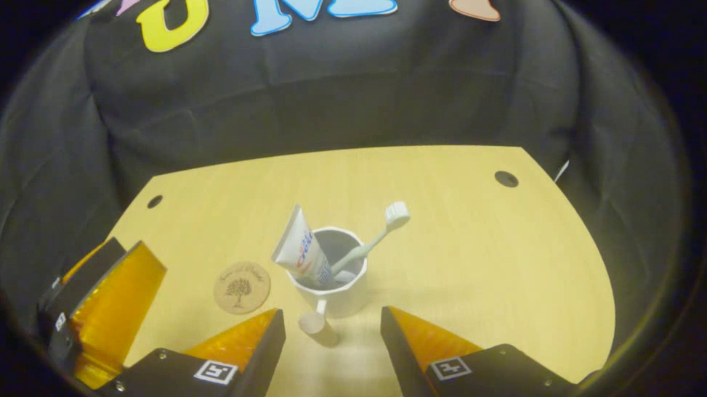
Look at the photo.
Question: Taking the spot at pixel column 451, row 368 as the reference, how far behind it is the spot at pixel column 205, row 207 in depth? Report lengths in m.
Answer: By about 0.346 metres.

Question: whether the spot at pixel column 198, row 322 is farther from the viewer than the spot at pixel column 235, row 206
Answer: no

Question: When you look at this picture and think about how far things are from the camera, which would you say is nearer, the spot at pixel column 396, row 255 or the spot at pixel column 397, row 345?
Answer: The spot at pixel column 397, row 345 sits closer.

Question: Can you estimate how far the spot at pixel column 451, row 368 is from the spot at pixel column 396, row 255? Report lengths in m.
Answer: The distance is about 0.243 metres.

